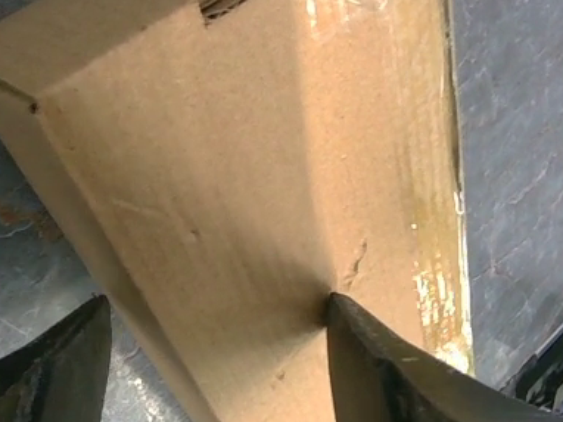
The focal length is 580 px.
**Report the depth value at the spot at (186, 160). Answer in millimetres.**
It's about 99 millimetres away.

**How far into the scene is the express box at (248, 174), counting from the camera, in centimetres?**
Around 11.0 centimetres.

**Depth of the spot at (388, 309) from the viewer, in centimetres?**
The depth is 16.4 centimetres.

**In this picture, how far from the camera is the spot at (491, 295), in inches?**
Somewhere near 14.2 inches.

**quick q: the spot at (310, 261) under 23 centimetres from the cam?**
Yes.

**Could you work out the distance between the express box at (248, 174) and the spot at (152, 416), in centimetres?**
Just about 12.0 centimetres.

